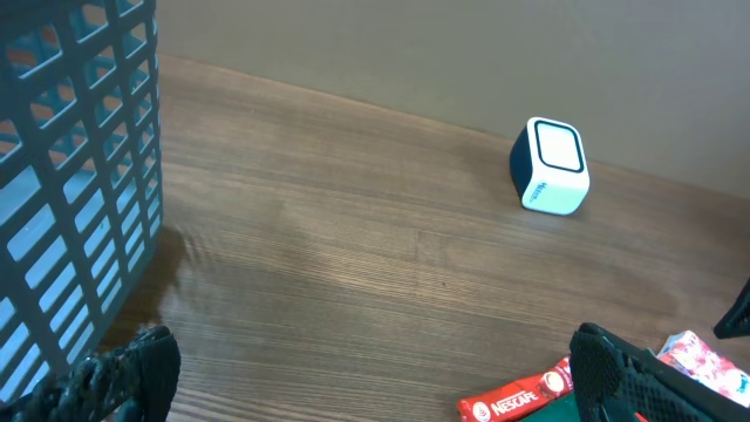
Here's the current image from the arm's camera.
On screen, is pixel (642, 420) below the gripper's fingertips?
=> yes
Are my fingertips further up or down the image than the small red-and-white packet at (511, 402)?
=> up
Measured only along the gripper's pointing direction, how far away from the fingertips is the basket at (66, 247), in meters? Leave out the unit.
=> 0.099
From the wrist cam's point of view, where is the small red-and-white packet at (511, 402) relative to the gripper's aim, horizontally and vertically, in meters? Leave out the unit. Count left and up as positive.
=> [-0.117, -0.218]
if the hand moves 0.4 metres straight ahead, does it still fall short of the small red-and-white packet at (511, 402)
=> no
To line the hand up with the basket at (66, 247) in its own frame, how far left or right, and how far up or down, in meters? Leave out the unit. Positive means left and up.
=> [0.163, -0.032]
